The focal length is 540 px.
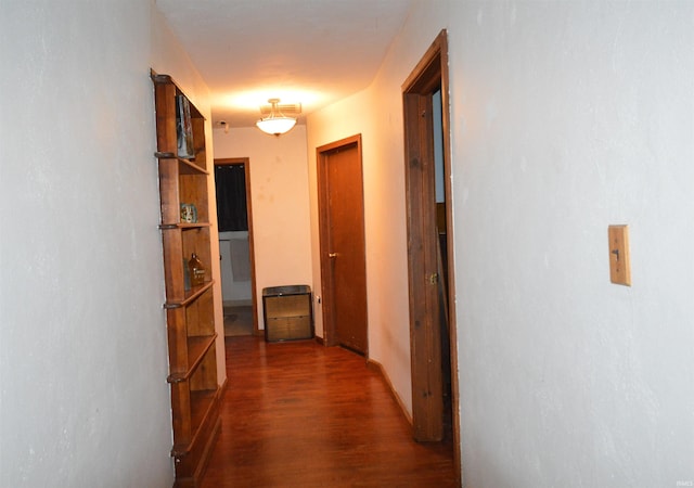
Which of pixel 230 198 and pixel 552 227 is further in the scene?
pixel 230 198

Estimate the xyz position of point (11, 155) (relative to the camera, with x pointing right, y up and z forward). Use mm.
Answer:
(-720, 190, 1148)

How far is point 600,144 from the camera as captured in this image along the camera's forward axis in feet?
3.37

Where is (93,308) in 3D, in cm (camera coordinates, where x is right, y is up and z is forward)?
(-76, -19, 160)

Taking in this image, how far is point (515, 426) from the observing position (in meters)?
1.57

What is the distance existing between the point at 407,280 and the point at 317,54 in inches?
63.0

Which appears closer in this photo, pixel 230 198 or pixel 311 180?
pixel 311 180

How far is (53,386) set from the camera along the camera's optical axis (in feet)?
4.28

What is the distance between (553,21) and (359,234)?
3.75 metres

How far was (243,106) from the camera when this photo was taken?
4922mm

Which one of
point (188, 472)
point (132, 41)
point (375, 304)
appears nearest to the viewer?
point (132, 41)

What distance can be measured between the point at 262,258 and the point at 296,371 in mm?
1838

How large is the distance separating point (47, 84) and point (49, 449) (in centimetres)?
89

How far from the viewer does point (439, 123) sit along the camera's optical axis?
13.4 feet

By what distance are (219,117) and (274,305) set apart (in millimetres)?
2035

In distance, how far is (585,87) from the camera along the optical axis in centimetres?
107

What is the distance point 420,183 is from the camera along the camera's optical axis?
298cm

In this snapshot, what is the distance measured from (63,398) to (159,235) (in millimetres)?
1211

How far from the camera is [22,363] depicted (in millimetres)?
1156

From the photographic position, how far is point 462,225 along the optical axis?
2.04 metres

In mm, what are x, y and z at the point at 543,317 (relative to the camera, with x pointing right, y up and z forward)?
(488, -181, 1326)

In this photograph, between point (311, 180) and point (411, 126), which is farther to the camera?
point (311, 180)

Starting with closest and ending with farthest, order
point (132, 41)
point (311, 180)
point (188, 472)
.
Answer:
point (132, 41) → point (188, 472) → point (311, 180)
